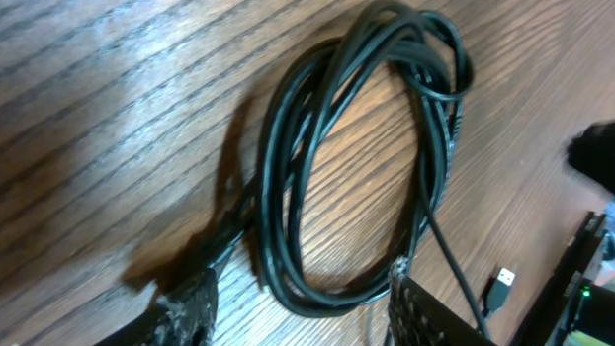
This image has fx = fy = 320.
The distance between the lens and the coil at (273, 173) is 11.1 cm.
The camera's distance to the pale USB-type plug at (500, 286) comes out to 29.5 cm.
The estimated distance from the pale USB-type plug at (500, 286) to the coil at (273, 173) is 28.5 cm.
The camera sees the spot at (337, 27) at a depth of 13.6 cm.
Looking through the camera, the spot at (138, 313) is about 11.0 cm away.
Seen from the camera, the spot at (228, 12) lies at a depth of 10.8 cm.
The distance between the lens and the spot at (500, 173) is 26.3 cm.
